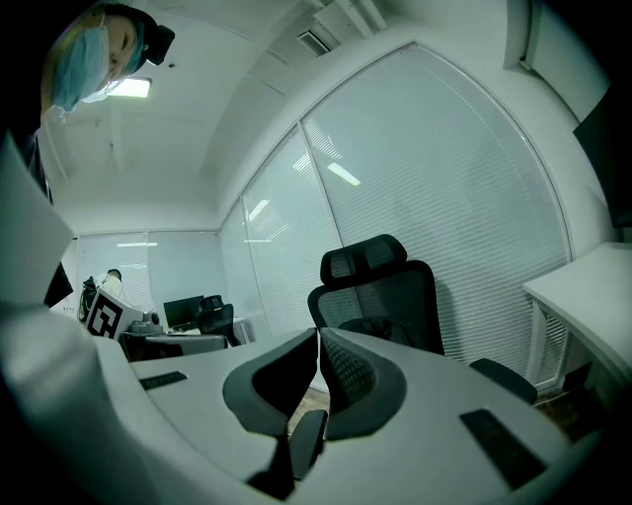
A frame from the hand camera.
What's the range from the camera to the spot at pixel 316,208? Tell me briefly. The depth of the spot at pixel 316,208 is 1.06 meters.
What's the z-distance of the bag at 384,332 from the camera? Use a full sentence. Relative to the camera, the bag at 384,332 sits at a depth of 0.45 meters.
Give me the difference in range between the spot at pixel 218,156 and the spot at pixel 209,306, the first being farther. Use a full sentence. The depth gap between the spot at pixel 209,306 and the farther spot at pixel 218,156 is 0.92 meters.
